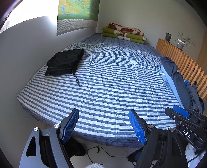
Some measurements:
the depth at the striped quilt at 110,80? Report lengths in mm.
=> about 443 mm
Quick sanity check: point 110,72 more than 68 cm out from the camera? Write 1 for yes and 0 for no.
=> 0
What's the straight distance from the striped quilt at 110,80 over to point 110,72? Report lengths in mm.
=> about 71 mm
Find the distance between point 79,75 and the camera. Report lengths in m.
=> about 0.456 m
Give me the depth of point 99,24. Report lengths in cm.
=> about 154.2 cm
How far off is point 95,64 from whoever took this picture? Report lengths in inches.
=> about 21.3 in
